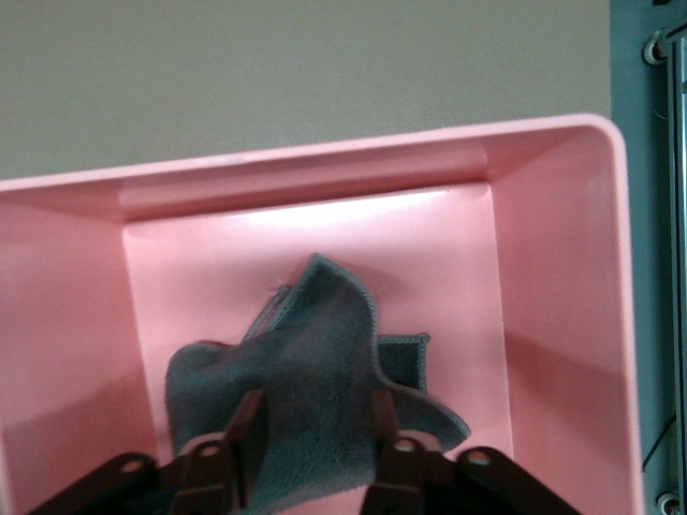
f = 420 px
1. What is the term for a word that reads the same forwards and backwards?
Such a word is called a palindrome.
2. Estimate, in the real 3D scene, the distance from the bin at pixel (558, 268) to the cloth at pixel (311, 344). Tell me briefly.
Looks like 4.9 in.
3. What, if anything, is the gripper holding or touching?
Apparently a dark grey-blue cloth
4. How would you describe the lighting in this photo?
The lighting is moderate and somewhat dim, with a soft bright reflection on the pink plastic surface.
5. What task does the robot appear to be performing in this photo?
Picking up or placing a cloth in a bin
6. what's the real distance the spot at pixel (248, 17) to the spot at pixel (116, 220)
Tell me briefly.
Roughly 5.4 in.
7. Please tell me the depth of the spot at pixel (248, 17) as seen from the camera. Answer in a sentence.
I'd say 9.3 in.
